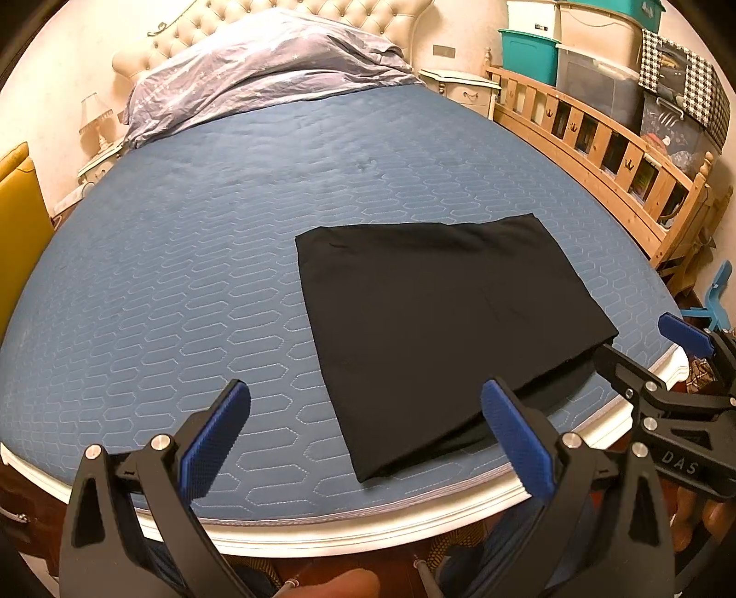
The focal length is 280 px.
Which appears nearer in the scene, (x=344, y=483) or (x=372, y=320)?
(x=344, y=483)

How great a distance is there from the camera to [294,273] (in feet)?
1.060

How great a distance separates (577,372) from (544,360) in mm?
55

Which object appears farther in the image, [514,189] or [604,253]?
[514,189]

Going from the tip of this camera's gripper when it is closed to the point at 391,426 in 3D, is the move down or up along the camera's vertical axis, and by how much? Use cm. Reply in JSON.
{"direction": "down", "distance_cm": 6.4}

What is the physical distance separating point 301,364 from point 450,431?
0.477 ft

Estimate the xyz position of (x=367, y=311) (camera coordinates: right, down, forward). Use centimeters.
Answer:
(0.1, 0.6, 28.0)

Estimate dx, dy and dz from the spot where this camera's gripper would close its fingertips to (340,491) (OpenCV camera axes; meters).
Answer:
(-0.020, 0.112, 0.057)

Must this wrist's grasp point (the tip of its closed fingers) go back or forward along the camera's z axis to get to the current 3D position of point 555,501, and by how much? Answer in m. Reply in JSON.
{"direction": "back", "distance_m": 0.089}

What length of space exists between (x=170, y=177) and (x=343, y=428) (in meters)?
0.735

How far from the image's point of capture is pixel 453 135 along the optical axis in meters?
0.610

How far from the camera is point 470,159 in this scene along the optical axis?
1.692ft

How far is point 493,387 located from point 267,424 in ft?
0.642

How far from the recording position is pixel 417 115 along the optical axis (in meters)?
0.724

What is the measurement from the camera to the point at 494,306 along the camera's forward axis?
28.1 centimetres

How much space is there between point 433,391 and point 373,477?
0.089 meters

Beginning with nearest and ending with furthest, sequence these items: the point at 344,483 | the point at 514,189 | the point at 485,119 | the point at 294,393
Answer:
the point at 344,483 < the point at 294,393 < the point at 514,189 < the point at 485,119

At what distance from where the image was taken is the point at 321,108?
0.797 meters

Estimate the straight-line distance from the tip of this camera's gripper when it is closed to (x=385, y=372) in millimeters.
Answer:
116

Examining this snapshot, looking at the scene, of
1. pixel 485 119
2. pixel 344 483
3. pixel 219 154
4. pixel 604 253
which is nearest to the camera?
pixel 344 483

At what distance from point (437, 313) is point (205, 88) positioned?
1402mm

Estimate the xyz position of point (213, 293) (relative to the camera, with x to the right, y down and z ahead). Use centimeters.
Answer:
(-18.5, -1.4, 30.8)

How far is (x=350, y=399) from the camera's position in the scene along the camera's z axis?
9.06 inches

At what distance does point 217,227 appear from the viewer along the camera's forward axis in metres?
0.389

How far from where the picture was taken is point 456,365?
0.243m

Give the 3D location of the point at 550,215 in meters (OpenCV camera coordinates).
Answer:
(0.319, -0.156, 0.397)
